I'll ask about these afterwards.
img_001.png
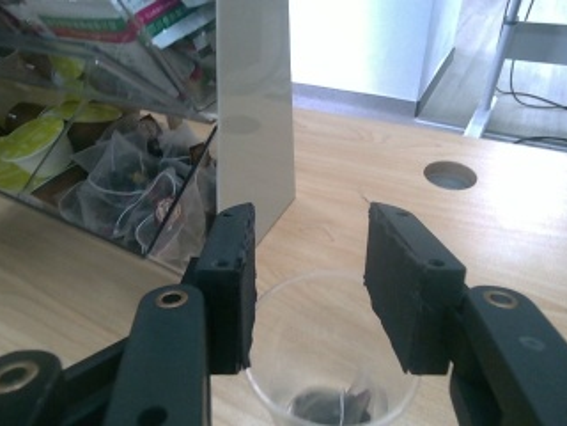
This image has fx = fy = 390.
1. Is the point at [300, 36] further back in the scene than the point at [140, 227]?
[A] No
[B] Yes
[B]
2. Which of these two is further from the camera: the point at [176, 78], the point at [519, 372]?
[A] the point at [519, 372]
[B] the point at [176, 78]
[B]
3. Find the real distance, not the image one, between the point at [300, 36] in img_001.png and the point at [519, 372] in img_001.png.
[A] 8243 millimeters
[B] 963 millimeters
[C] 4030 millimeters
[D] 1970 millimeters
[D]
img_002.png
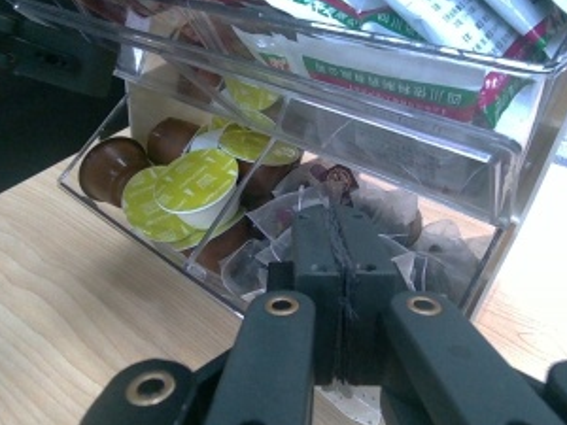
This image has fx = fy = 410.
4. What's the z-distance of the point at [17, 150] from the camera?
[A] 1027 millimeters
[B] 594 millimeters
[A]
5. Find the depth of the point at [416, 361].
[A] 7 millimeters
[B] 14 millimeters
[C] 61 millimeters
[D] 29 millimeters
[C]
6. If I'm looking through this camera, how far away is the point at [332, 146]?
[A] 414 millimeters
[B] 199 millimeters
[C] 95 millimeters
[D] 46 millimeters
[B]
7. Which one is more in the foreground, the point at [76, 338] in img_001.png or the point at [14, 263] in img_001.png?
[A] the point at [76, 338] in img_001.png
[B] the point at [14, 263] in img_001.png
[A]
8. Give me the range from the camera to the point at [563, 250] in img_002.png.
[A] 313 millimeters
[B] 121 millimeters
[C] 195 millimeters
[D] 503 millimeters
[A]
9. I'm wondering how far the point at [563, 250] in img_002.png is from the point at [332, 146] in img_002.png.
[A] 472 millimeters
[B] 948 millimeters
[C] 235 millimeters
[C]
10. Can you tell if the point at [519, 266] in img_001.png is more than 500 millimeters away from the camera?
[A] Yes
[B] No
[B]
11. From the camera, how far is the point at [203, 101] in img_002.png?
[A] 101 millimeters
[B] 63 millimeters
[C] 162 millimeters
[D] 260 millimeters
[D]
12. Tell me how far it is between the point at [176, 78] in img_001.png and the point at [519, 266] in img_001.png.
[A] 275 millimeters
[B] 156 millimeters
[A]
